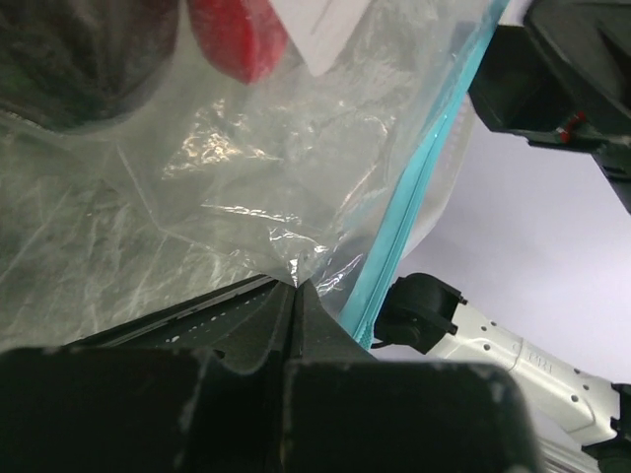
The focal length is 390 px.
### Quick one: depth of pixel x=541, y=260? (in inches) Answer in JSON.
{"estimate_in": 26.5}

### From the camera's point of view, is pixel x=547, y=338 or pixel x=155, y=274 farther away? Answer in JSON.
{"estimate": "pixel x=547, y=338"}

### From the camera, how far is pixel x=120, y=313? (in inches) Answer in JSON.
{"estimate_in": 8.0}

### How far does pixel x=598, y=285 lie from the point of view of this shot? (in inches) Answer in JSON.
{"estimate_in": 25.3}

